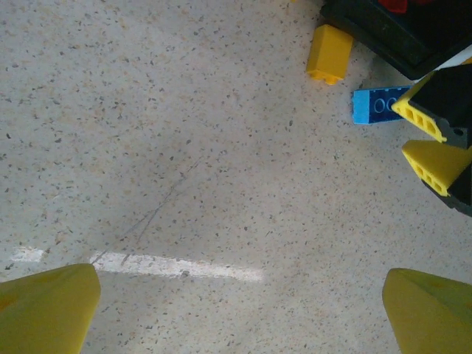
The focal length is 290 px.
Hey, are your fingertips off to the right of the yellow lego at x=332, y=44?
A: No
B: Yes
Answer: A
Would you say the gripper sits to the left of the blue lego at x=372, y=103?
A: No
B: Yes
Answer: B
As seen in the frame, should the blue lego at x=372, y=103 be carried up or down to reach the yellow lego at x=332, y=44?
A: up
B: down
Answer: A
